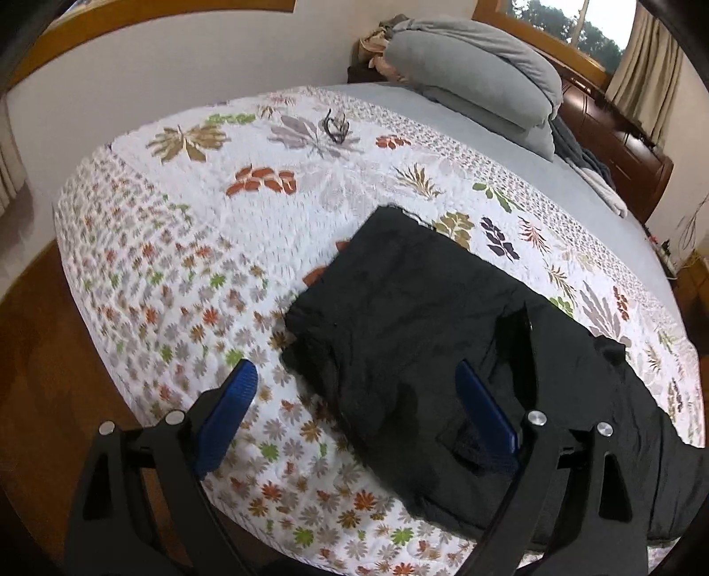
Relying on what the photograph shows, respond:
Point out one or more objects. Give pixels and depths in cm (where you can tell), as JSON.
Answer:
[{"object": "small dark hair clip", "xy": [336, 126], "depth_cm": 44.7}, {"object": "dark wooden headboard", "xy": [620, 137]}]

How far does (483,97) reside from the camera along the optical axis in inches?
29.42

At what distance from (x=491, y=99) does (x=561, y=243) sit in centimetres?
68.7

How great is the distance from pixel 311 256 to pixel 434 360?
0.130 metres

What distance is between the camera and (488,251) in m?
0.319

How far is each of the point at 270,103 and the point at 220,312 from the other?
51.2 cm

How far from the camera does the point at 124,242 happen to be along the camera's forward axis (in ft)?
0.623

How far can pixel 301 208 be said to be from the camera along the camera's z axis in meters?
0.261

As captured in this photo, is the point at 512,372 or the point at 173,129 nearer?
the point at 512,372

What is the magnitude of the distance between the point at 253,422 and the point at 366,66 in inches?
78.77

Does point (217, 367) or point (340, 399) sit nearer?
point (340, 399)

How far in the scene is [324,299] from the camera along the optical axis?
16.1 centimetres

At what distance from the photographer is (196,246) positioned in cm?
20.0

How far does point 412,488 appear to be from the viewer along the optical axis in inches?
4.67

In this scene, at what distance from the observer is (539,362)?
0.153 metres

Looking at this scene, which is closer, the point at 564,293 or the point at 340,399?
the point at 340,399

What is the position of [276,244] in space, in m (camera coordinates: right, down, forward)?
(-0.067, -0.040, 0.222)

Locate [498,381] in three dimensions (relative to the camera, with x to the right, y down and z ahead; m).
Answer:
(0.089, 0.056, 0.147)
